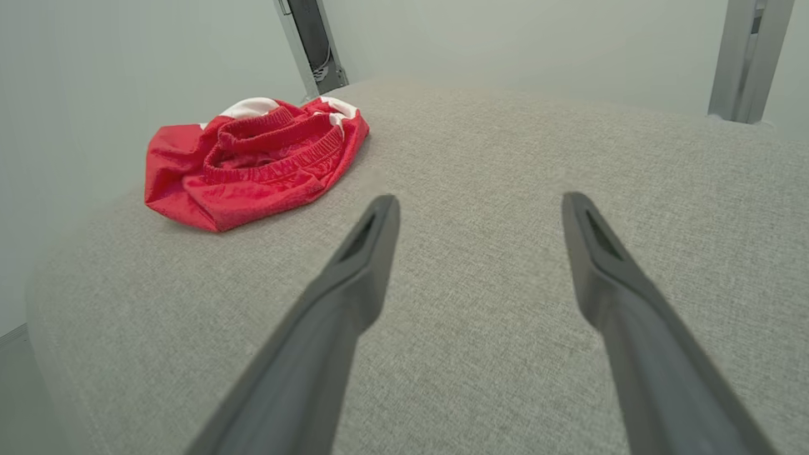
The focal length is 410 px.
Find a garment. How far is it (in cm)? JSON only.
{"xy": [253, 162], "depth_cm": 37.4}
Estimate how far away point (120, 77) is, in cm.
70.9
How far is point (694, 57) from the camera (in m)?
0.637
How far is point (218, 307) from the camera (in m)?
0.275
